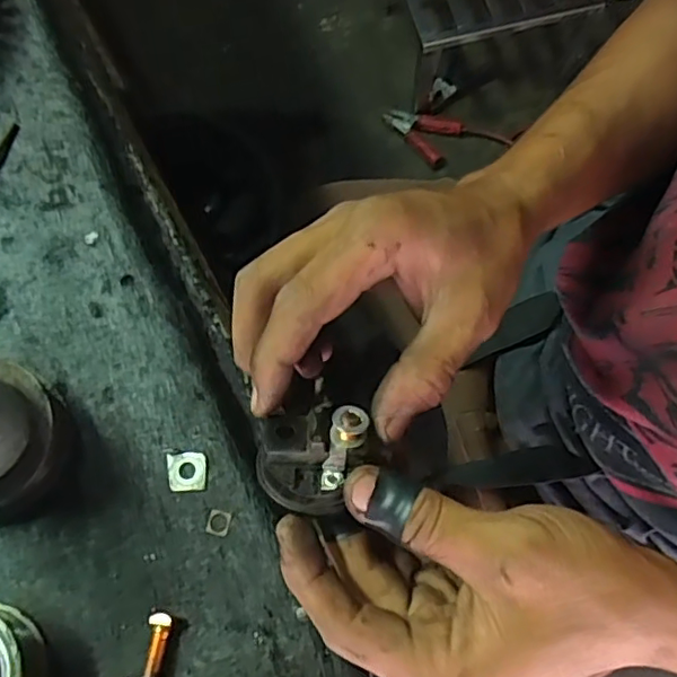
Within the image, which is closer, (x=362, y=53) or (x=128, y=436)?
(x=128, y=436)

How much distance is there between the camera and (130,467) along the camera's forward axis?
1.019 feet

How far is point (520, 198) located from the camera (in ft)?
0.955

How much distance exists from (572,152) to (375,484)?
0.194 meters

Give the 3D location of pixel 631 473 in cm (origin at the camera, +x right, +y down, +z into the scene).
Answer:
(18.9, 8.7, 41.0)

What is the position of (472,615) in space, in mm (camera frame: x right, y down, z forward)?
(50, 103, 236)

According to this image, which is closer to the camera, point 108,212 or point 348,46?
point 108,212

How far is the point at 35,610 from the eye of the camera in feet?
0.951

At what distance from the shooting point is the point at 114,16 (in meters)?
1.290

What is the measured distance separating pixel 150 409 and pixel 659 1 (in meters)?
0.371

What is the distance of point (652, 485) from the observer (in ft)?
1.318

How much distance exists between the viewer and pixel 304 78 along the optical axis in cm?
141.5

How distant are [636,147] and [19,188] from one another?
34.3 cm

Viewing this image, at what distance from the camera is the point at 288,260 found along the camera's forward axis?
0.264 m

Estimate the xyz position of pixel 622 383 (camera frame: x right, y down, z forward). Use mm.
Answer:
(167, 26, 375)

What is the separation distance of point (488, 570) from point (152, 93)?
1.340 meters

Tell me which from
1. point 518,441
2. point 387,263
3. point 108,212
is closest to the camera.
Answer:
point 387,263

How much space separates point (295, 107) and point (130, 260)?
1.140 metres

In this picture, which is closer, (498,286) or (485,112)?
(498,286)

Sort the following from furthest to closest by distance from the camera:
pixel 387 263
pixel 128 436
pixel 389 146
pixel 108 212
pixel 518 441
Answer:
1. pixel 389 146
2. pixel 518 441
3. pixel 108 212
4. pixel 128 436
5. pixel 387 263

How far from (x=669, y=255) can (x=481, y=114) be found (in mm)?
1143

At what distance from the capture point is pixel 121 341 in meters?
0.329

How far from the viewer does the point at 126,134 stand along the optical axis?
0.400 m
